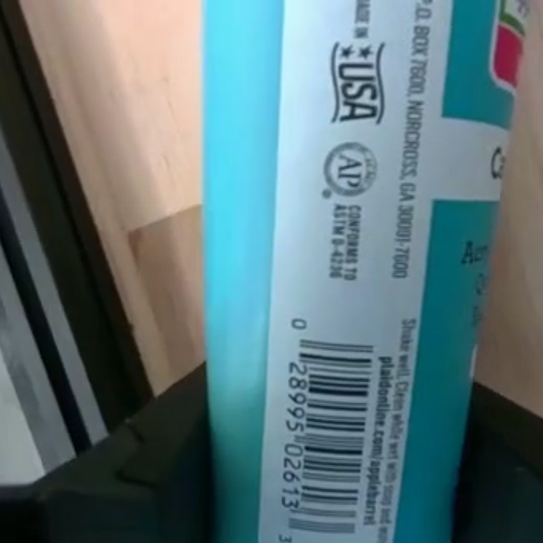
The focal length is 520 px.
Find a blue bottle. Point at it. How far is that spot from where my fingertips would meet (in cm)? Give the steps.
Where the fingertips would meet: pixel (323, 381), depth: about 11.0 cm
Blue bottle: pixel (360, 86), depth: about 6.0 cm
Forward = object depth - fingertip depth = 6.0 - 11.0 = -5.0 cm
Right of the fingertips: about 0.0 cm
Down from the fingertips: about -4.3 cm
Straight-line distance = sqrt(forward^2 + right^2 + down^2) = sqrt((-5.0)^2 + 0.0^2 + (-4.3)^2) = 6.6 cm
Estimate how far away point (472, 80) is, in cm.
6.1
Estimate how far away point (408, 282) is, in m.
0.066
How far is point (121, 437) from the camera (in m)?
0.072
